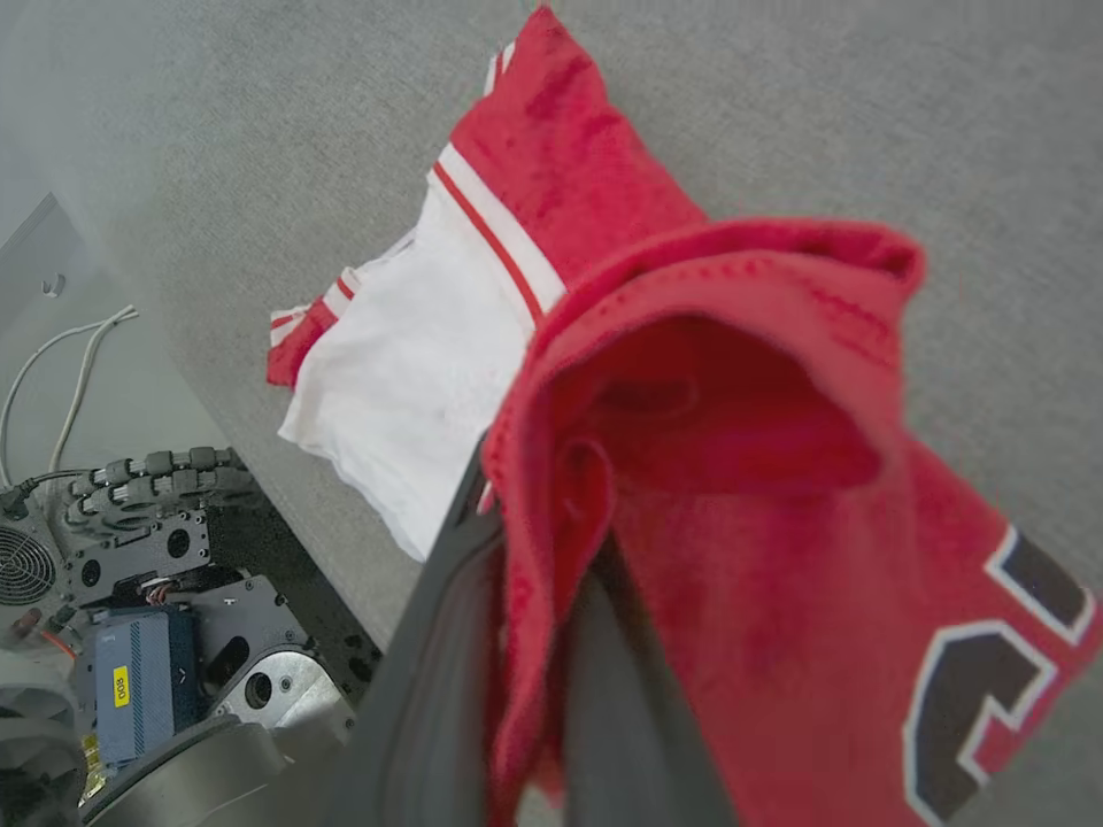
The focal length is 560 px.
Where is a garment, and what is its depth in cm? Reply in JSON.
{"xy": [398, 354], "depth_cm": 22.3}
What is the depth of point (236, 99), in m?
0.28
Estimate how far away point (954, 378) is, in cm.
16.3
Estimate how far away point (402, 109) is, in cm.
24.7
